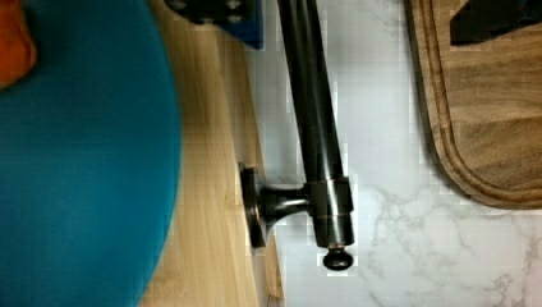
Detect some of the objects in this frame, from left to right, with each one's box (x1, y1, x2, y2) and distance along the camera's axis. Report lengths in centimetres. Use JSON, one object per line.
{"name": "orange object", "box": [0, 0, 36, 90], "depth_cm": 15.1}
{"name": "teal round plate", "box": [0, 0, 180, 307], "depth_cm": 17.0}
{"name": "wooden cutting board", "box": [405, 0, 542, 209], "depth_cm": 27.9}

